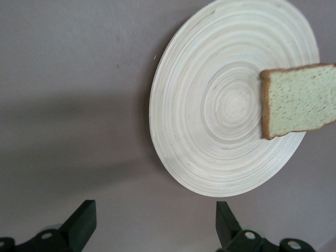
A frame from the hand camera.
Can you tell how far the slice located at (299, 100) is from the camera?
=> It's 322 mm away.
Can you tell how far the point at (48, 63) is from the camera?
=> It's 225 mm away.
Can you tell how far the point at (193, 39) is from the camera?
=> It's 245 mm away.
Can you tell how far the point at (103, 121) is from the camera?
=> It's 264 mm away.
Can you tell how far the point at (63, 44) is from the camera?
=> It's 225 mm away.
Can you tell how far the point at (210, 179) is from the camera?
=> It's 321 mm away.
